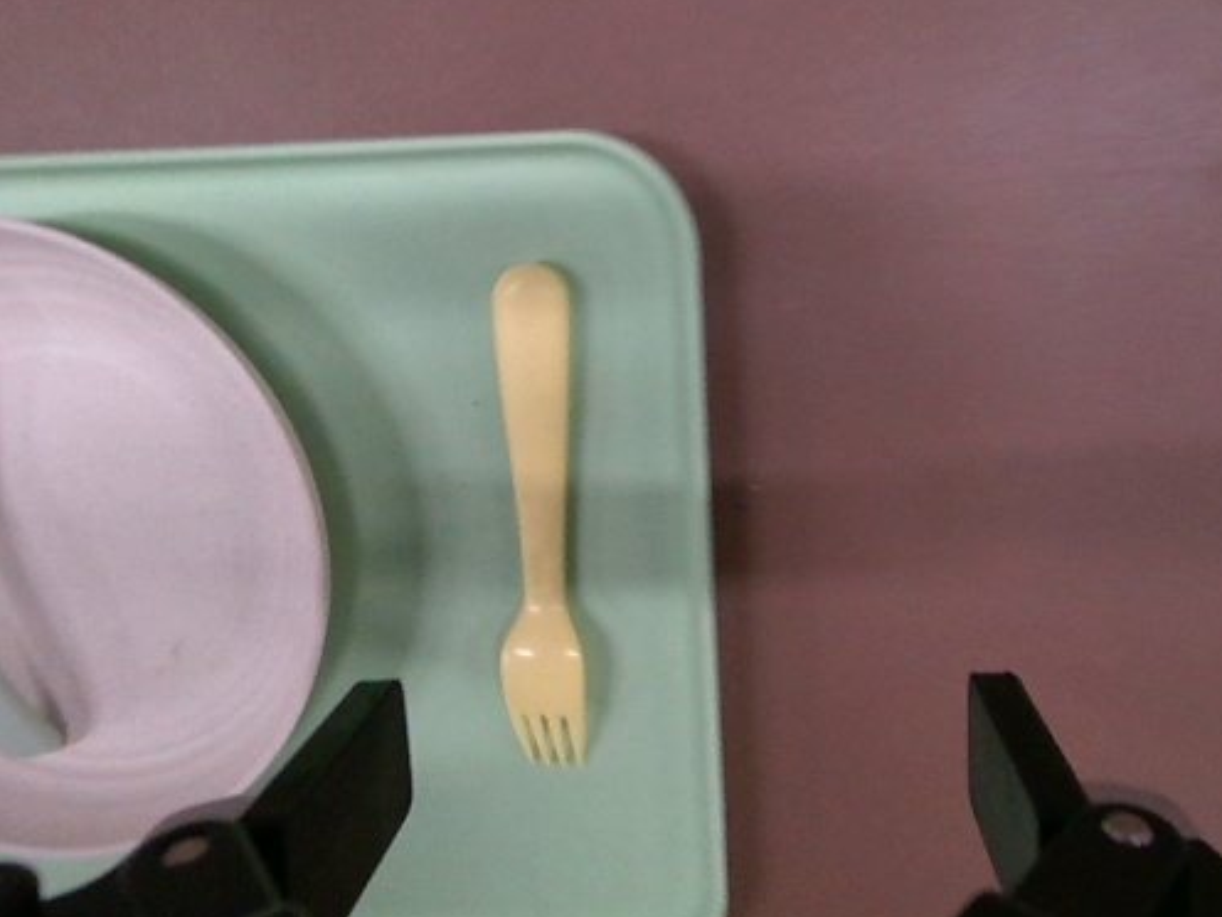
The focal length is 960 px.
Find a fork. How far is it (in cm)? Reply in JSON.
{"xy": [540, 659], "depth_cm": 28.2}
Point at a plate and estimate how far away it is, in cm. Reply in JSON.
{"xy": [141, 536], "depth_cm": 29.1}
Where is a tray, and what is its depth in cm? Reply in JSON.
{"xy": [343, 260], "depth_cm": 27.2}
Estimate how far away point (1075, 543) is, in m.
0.269
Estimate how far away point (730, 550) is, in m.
0.279
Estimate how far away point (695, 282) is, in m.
0.260
